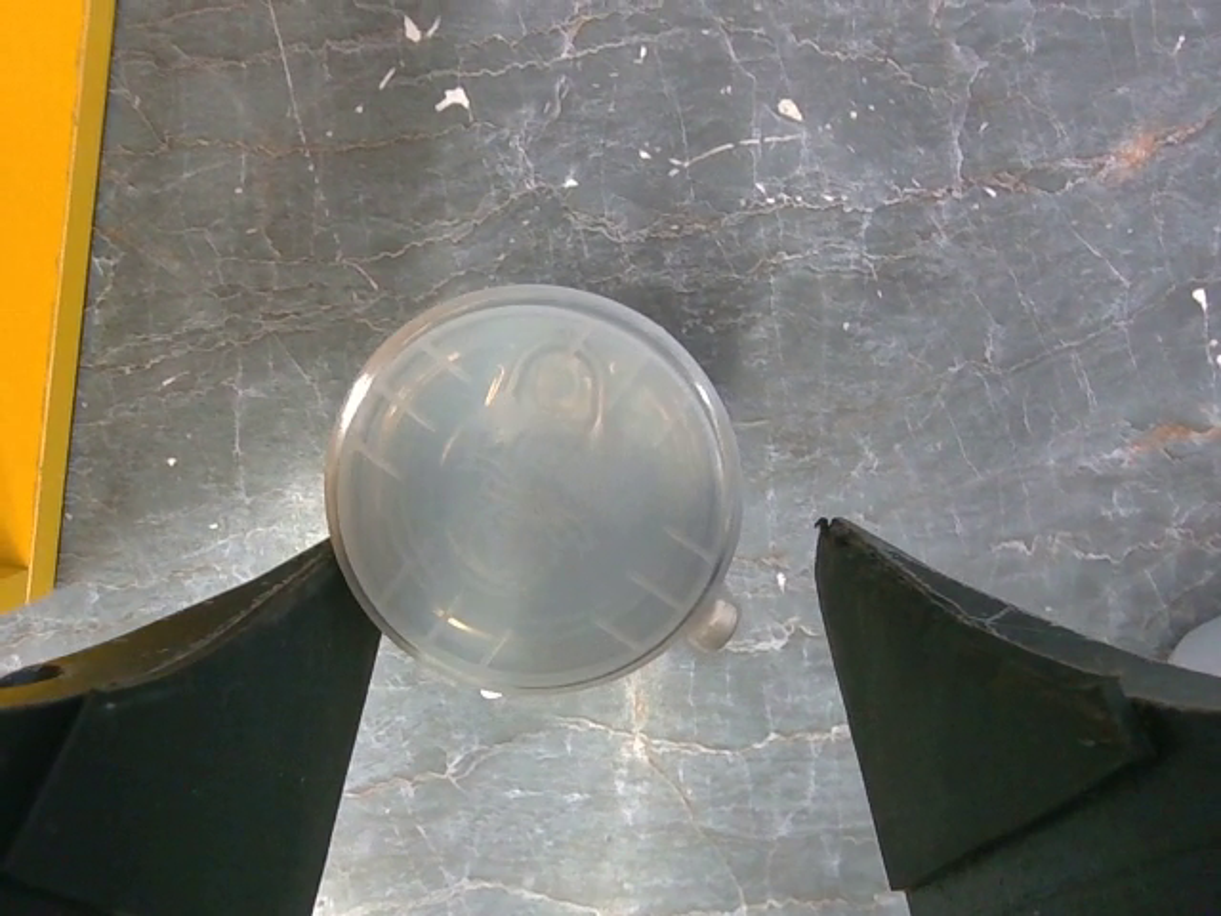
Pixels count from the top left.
true width of the white lid at (537, 478): 6.7 centimeters
distance camera to the white lid at (537, 478): 12.0 centimeters
